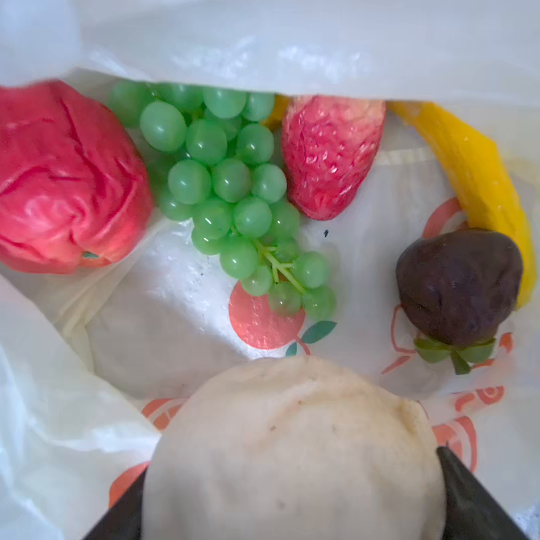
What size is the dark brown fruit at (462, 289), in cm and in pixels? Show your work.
Physical size ≈ 5.3 cm
Edges: (452, 231), (472, 344)
Apparent size = sqrt((472 - 452)^2 + (344 - 231)^2) = 115 px
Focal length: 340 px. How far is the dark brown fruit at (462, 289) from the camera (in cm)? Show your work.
Depth = focal length * physical size / apparent size = 340 * 5.3 / 115 = 15.7 cm
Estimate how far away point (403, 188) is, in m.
0.21
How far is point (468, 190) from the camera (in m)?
0.20
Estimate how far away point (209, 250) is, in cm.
17.6
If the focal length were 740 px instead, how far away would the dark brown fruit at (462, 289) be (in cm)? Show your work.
Depth = focal length * physical size / apparent size = 740 * 5.3 / 115 = 34.1 cm
